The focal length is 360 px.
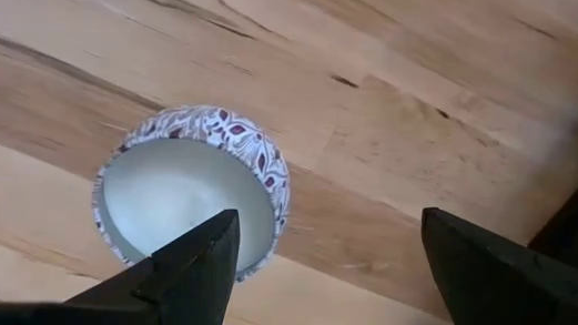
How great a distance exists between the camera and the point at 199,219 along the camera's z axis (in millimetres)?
123

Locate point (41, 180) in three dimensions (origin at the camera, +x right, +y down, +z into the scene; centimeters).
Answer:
(-10.5, 0.8, 15.6)

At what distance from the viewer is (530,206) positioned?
0.482 ft

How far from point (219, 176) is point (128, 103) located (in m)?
0.054

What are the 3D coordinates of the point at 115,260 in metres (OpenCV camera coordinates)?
(-0.081, 0.046, 0.172)

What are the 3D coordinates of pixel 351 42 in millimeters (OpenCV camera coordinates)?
(22, -42, 126)

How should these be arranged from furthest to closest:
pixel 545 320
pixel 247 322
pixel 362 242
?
pixel 247 322 → pixel 362 242 → pixel 545 320

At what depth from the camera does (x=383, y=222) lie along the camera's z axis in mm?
155

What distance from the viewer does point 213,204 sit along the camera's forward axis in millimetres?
120

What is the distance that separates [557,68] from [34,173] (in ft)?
0.687

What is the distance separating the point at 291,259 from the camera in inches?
6.52

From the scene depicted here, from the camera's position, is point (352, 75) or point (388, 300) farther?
point (388, 300)

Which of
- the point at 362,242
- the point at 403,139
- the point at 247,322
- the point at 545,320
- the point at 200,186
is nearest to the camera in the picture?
the point at 545,320

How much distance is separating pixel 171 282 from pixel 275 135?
0.085 meters

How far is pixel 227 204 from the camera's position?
4.70 inches

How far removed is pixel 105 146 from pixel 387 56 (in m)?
0.115

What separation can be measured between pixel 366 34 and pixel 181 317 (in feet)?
0.340

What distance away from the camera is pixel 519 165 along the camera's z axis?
14.0cm

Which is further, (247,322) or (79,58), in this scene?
(247,322)

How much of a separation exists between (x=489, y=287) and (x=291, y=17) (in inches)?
3.94

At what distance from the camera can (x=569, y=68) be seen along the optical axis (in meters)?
0.124

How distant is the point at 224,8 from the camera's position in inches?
4.87
